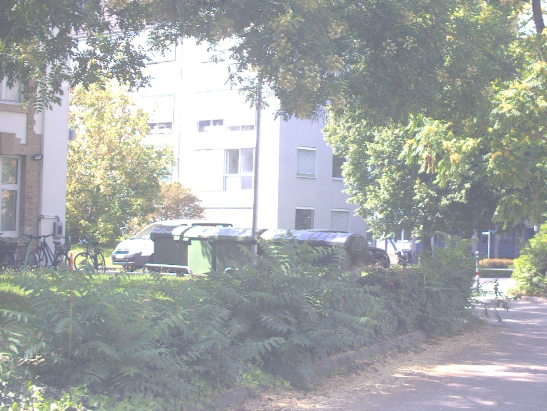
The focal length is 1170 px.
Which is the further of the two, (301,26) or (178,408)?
(301,26)

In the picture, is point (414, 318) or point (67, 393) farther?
point (414, 318)

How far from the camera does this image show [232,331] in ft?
33.3

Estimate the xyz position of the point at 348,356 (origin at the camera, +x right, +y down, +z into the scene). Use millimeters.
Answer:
(803, 1602, 12554)

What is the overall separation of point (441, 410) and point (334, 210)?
5153 centimetres

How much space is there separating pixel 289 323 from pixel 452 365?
148 inches

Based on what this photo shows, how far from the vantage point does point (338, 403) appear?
10058 millimetres

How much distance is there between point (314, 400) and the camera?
1007 centimetres

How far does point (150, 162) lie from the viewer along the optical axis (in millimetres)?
48829

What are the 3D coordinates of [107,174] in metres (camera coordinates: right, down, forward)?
(-6.75, -1.25, 47.83)

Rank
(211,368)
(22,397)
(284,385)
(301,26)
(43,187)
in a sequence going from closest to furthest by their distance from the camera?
(22,397)
(211,368)
(284,385)
(301,26)
(43,187)

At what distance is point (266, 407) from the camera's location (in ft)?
31.0

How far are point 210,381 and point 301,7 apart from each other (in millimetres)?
4100

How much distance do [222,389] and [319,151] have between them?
5195 centimetres

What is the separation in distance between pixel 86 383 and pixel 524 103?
824 inches

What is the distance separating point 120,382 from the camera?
316 inches

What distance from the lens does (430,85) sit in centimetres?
1470

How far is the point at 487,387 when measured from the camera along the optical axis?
1179 centimetres

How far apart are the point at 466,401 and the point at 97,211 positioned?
4205 cm

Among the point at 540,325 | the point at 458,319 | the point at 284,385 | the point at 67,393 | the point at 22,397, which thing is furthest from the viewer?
the point at 540,325

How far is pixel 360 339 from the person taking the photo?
1083cm

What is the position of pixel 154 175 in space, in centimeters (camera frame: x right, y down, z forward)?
(-539, -135, 5327)

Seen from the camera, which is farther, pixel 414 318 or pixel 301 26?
pixel 414 318
